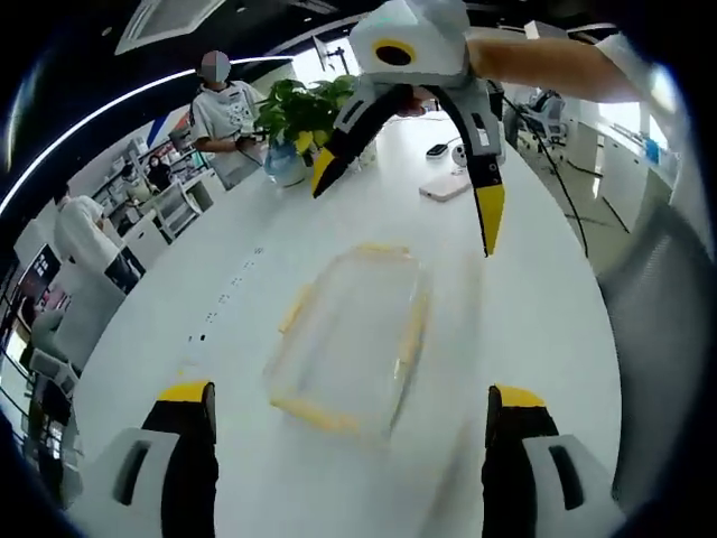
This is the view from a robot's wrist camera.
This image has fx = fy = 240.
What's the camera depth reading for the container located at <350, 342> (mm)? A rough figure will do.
259 millimetres

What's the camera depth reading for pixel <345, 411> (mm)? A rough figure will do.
203 millimetres

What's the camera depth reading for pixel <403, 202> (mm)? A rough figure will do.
451 millimetres

